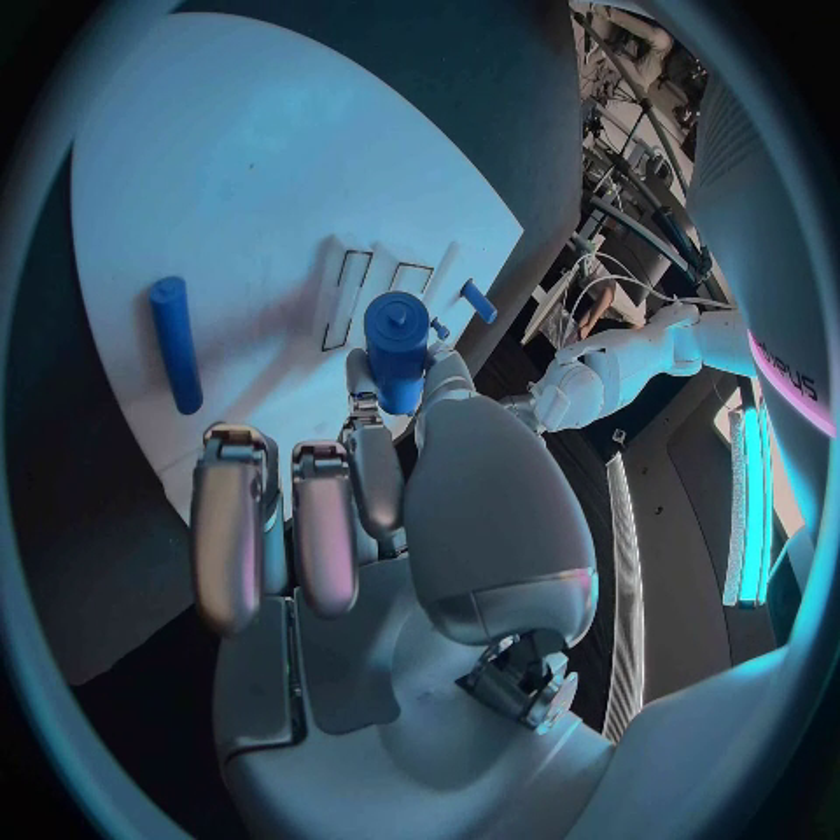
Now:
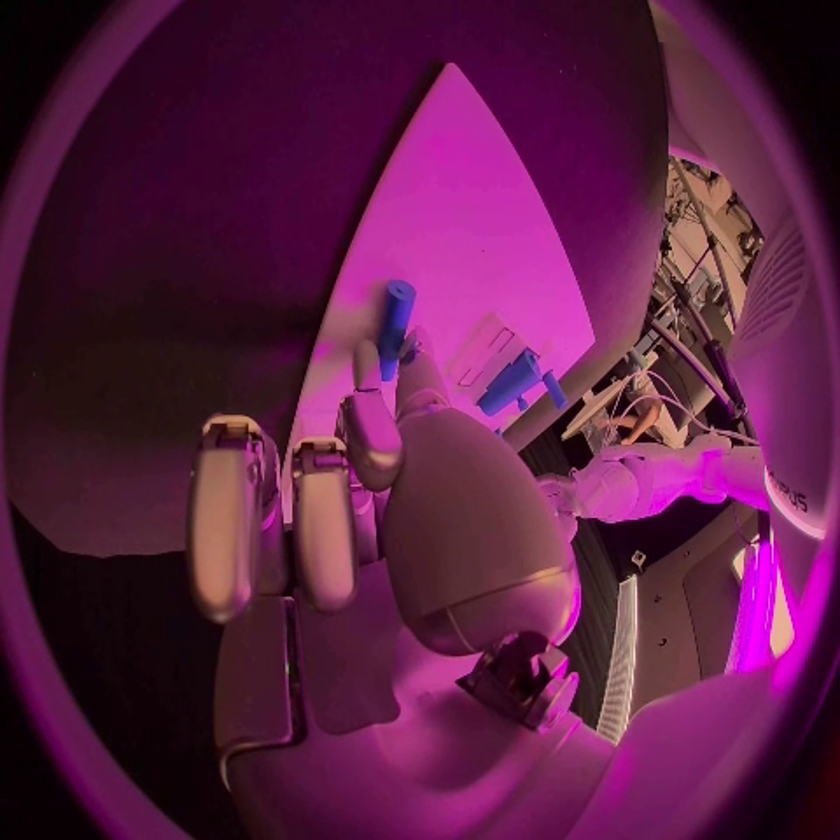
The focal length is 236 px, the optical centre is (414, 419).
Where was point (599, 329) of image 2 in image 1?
[525, 218]
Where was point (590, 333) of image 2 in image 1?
[514, 224]
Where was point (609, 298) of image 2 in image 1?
[528, 175]
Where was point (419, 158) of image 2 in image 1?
out of view
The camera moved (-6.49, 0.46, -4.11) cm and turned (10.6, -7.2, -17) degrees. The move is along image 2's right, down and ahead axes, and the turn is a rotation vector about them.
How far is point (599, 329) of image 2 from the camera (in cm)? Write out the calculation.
Match in image 1: (525, 218)
Lens distortion: too large to triangulate
Estimated depth ≈ 28.8 cm
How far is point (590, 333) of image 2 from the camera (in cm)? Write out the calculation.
Match in image 1: (514, 224)
Lens distortion: too large to triangulate
Estimated depth ≈ 27.4 cm
